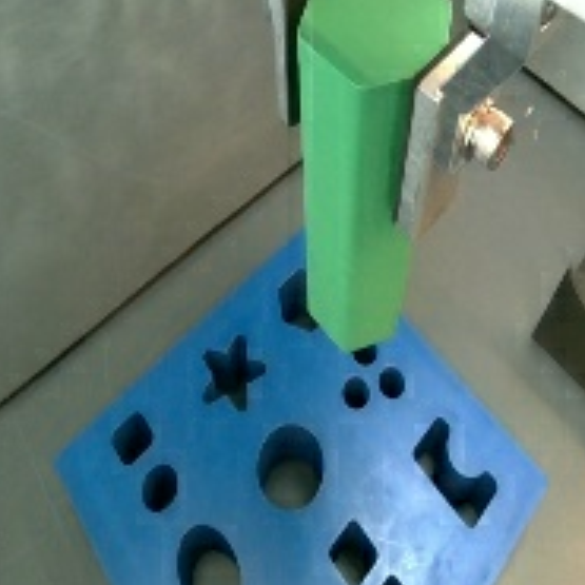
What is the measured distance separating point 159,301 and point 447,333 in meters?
0.253

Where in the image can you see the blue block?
(251,523)

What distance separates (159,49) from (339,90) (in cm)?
34.7

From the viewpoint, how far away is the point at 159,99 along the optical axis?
0.428m

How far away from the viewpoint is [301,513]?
317mm

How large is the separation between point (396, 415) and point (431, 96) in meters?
0.257

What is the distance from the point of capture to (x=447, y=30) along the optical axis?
0.123m

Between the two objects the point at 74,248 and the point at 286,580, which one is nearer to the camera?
the point at 286,580

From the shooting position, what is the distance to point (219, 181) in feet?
1.537

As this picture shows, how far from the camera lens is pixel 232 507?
0.320 m

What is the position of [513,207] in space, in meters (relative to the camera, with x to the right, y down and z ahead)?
(0.224, -0.065, 0.482)

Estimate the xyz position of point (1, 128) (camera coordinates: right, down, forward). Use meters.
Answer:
(-0.212, -0.091, 0.369)

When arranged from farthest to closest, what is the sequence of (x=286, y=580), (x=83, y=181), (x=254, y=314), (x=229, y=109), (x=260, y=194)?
1. (x=260, y=194)
2. (x=229, y=109)
3. (x=83, y=181)
4. (x=254, y=314)
5. (x=286, y=580)

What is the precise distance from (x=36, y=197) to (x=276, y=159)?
0.215m

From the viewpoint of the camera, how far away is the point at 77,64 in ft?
1.279

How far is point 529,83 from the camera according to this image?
0.562 m

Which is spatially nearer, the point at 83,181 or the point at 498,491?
the point at 498,491

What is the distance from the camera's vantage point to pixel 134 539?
0.315 metres
